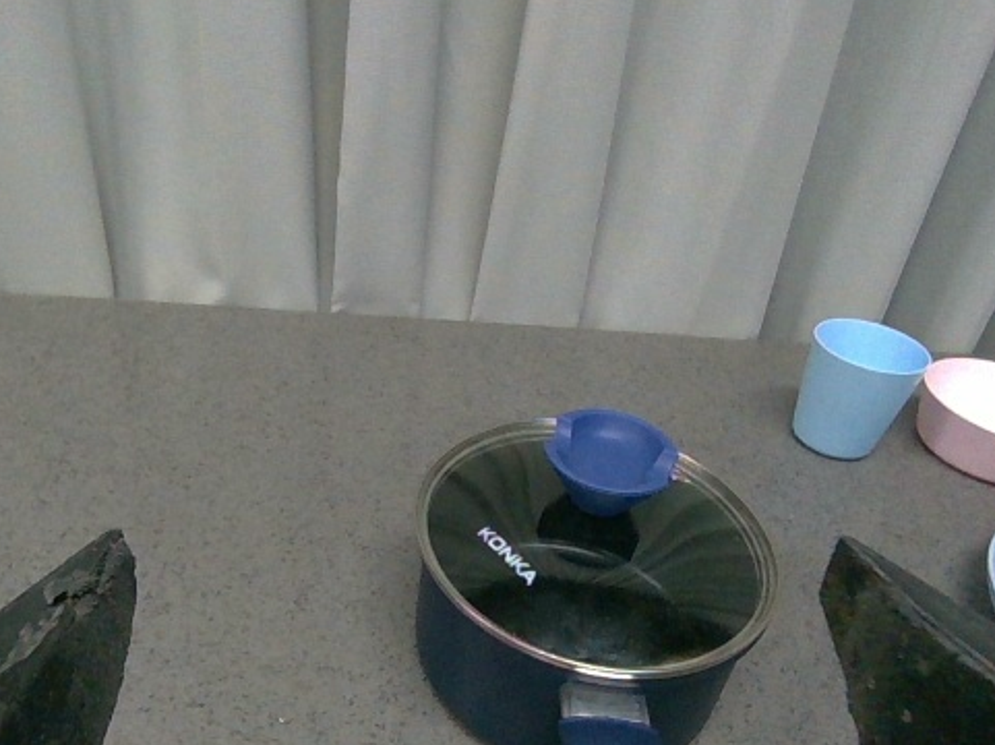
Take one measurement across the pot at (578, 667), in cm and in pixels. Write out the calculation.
Physical size ~ 14.8 cm
Edge pixels: (418, 651), (745, 651)
Size in pixels = 745 - 418 = 327 px
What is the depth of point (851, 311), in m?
0.735
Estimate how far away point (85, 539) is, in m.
0.482
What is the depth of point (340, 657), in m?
0.422
